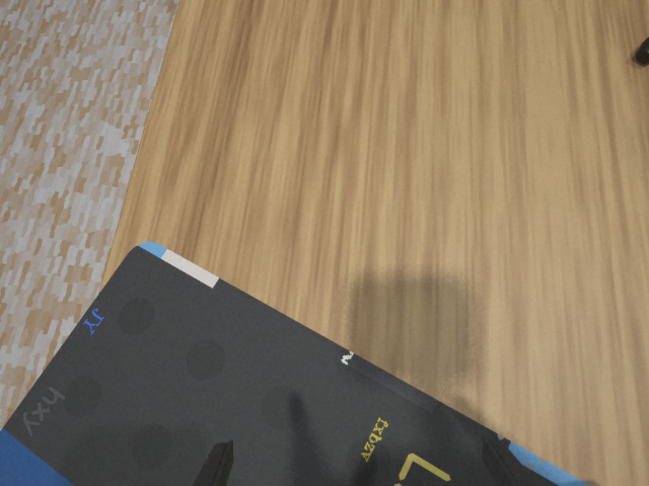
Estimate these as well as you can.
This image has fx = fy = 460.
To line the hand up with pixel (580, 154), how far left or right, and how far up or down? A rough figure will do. 5 in right, 3 in up.
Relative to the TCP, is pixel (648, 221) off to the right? Yes.
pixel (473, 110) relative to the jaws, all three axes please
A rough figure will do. 3 in right, 4 in up, 6 in forward.
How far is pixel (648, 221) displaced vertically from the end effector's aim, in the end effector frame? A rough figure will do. 2 in up.
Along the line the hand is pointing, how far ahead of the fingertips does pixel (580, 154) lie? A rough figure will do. 5 in.
